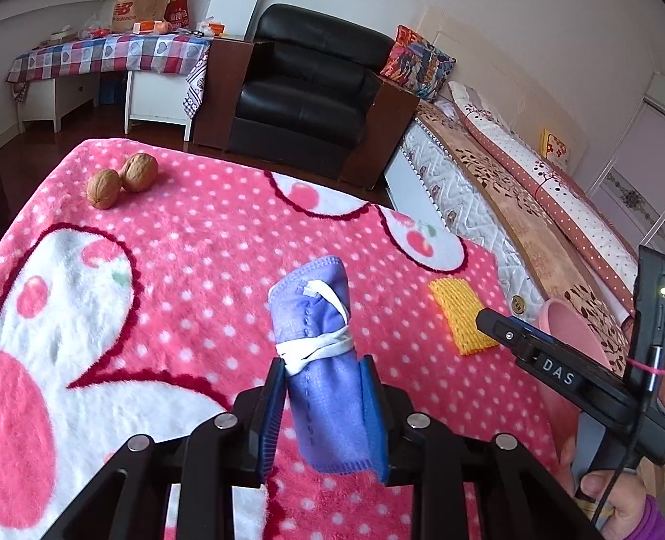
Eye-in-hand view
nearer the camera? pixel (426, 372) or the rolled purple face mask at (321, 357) Pretty sure it's the rolled purple face mask at (321, 357).
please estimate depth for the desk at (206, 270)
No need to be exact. Somewhere near 20 cm.
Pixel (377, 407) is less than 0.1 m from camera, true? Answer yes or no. Yes
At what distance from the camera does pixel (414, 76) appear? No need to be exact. Looks like 135 cm.
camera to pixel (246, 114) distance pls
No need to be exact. Its depth is about 109 cm.
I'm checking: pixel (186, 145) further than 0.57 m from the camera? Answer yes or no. Yes
